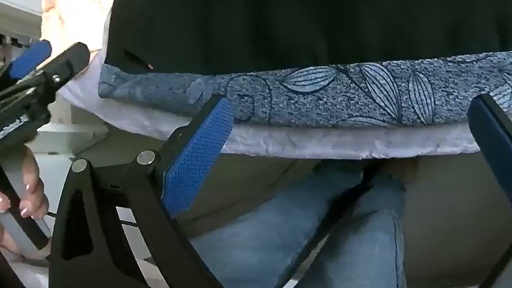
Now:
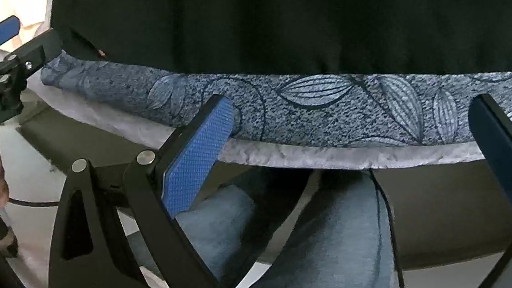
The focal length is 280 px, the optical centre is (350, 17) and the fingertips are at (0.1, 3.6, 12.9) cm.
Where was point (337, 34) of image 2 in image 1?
[324, 32]
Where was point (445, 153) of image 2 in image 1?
[440, 140]
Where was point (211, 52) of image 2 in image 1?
[231, 56]
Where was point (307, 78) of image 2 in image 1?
[303, 69]
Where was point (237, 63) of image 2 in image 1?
[251, 62]
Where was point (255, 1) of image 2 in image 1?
[261, 12]
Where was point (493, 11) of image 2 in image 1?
out of view
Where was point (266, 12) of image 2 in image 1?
[270, 19]
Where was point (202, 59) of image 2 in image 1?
[225, 62]
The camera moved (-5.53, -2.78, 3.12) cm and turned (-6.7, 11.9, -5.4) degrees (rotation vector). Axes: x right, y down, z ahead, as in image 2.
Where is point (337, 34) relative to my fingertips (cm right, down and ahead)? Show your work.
In image 1: (324, 32)
Lens distortion: small
Without the rotation = (324, 32) rotated by (6.7, -11.9, 5.4) degrees = (263, -6)
Parallax in x = 263 − 337 = -74 px
Pixels from centre = 263 − 350 = -87 px
Depth = (focal length × move right − pixels from centre × move ahead) / parallax = (280 × (-5.53) − (-87) × 3.12) / (-74) = (-1548.4 − (-271.44)) / (-74) = -1276.96 / (-74) = 17.3 cm
Right of the camera = (x − centre x) × depth / focal length = (337 − 350) × 17.3 / 280 = -0.8 cm
Down from the camera = (y − centre y) × depth / focal length = (34 − 17) × 17.3 / 280 = 1.1 cm
From the fingertips = (right, down, depth) − fingertips = (-0.8, 1.1, 17.3) − (0.1, 3.6, 12.9) = (-0.9, -2.5, 4.4) cm
Would the fingertips close on that exact spot? no
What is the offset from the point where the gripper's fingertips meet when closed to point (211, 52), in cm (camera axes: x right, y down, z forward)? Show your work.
In image 1: (231, 56)
Lens distortion: noticeable, but triangulation still works here
Without the rotation = (231, 56) rotated by (6.7, -11.9, 5.4) degrees = (154, 10)
Parallax in x = 154 − 211 = -57 px
Pixels from centre = 154 − 350 = -196 px
Depth = (focal length × move right − pixels from centre × move ahead) / parallax = (280 × (-5.53) − (-196) × 3.12) / (-57) = (-1548.4 − (-611.52)) / (-57) = -936.88 / (-57) = 16.4 cm
Right of the camera ≈ -9.0 cm
Down from the camera ≈ 2.3 cm
From the fingertips = (right, down, depth) − fingertips = (-9.0, 2.3, 16.4) − (0.1, 3.6, 12.9) = (-9.1, -1.3, 3.5) cm
Would the fingertips close on that exact spot? no
